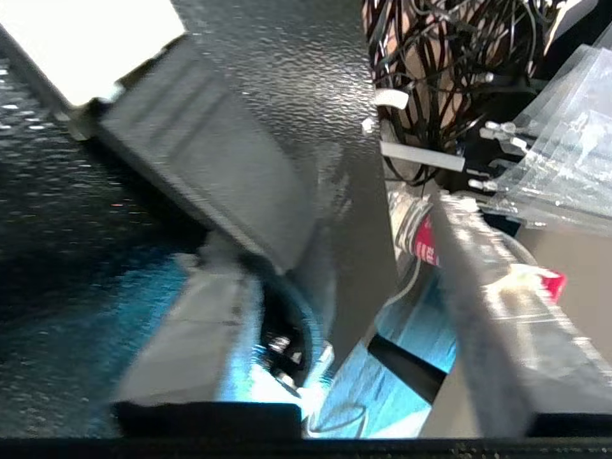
the depth at the spot at pixel (590, 129) in centimeters? Format: JSON
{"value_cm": 29.8}
What depth would a depth sensor at the camera report for the spot at pixel (542, 247) in centimeters? Format: JSON
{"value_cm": 49.9}
Tell me the distance from the viewpoint to the spot at pixel (604, 344). I need it in centimeters. Format: JSON
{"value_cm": 44.7}
How far is the spot at pixel (581, 112) to the spot at pixel (606, 179) in centimeters? Format: JSON
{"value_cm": 5.4}
Find the depth of the spot at pixel (575, 178). I need it in centimeters. Format: JSON
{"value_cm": 30.6}
Give the 3D distance separating the spot at pixel (604, 344) and the spot at pixel (542, 247). I need it in centimeters. Format: JSON
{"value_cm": 12.5}
Depth estimate for the spot at pixel (581, 112), please. I need it in centimeters. Format: JSON
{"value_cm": 29.9}
